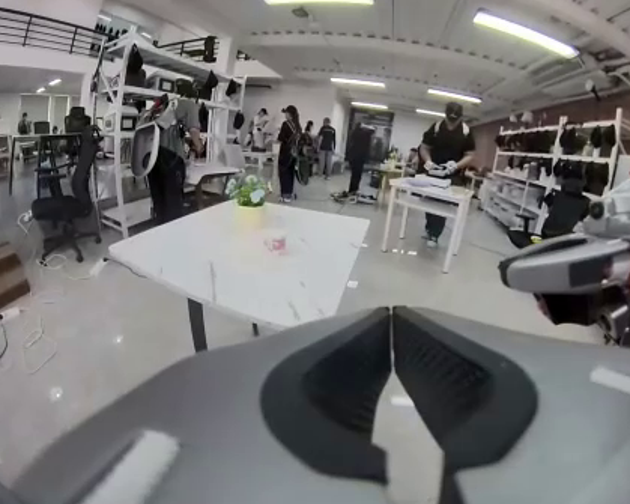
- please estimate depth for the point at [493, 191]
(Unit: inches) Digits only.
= 138.4
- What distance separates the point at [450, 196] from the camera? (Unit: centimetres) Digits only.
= 169.9
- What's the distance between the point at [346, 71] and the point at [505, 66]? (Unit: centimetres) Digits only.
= 341.6
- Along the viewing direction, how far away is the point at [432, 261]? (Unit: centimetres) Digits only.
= 220.7
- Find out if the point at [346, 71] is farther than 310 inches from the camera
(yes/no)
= No.
